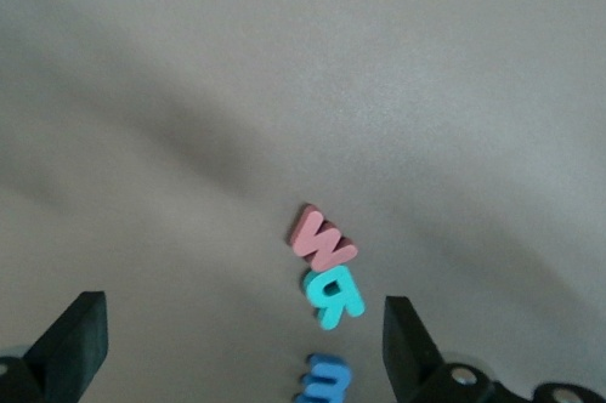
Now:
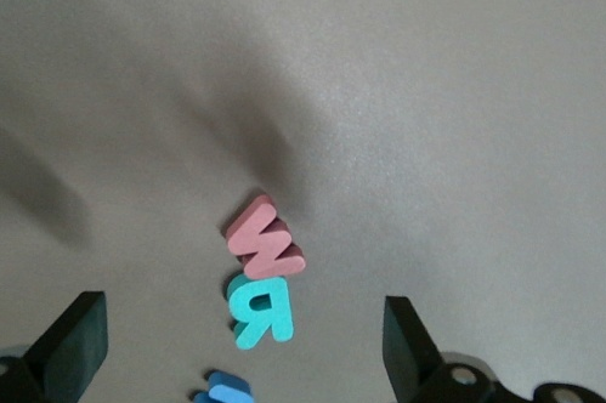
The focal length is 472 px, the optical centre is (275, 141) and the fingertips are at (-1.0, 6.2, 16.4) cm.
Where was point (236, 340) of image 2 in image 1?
[321, 324]
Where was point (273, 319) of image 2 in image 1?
[345, 300]
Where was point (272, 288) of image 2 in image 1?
[337, 275]
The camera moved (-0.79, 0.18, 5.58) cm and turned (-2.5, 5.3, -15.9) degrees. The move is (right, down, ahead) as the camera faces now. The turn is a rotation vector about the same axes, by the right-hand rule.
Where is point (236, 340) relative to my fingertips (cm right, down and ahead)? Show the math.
Match in image 1: (321, 324)
Lens distortion: small
With the camera's turn undone = (321, 324) rotated by (2.5, -5.3, 15.9) degrees = (229, 300)
Shift in y = 300 − 340 = -40 px
Pixels from centre = 300 − 141 = 159 px
Depth = (focal length × move down − pixels from centre × move ahead) / shift = (472 × 0.18 − 159 × 5.58) / (-40) = (84.96 − 887.22) / (-40) = -802.26 / (-40) = 20.1 cm
Right of the camera = (x − centre x) × depth / focal length = (236 − 275) × 20.1 / 472 = -1.7 cm
Down from the camera = (y − centre y) × depth / focal length = (340 − 141) × 20.1 / 472 = 8.5 cm
From the fingertips = (right, down, depth) − fingertips = (-1.7, 8.5, 20.1) − (-1.0, 6.2, 16.4) = (-0.7, 2.3, 3.7) cm
Is that point where the fingertips would close? no
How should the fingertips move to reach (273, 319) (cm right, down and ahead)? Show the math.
Match in image 1: (345, 300)
Lens distortion: small
With the camera's turn undone = (345, 300) rotated by (2.5, -5.3, 15.9) degrees = (258, 284)
Shift in y = 284 − 319 = -35 px
Pixels from centre = 284 − 141 = 143 px
Depth = (focal length × move down − pixels from centre × move ahead) / shift = (472 × 0.18 − 143 × 5.58) / (-35) = (84.96 − 797.94) / (-35) = -712.98 / (-35) = 20.4 cm
Right of the camera = (x − centre x) × depth / focal length = (273 − 275) × 20.4 / 472 = -0.1 cm
Down from the camera = (y − centre y) × depth / focal length = (319 − 141) × 20.4 / 472 = 7.7 cm
From the fingertips = (right, down, depth) − fingertips = (-0.1, 7.7, 20.4) − (-1.0, 6.2, 16.4) = (0.9, 1.5, 4.0) cm
Is that point where the fingertips would close? no
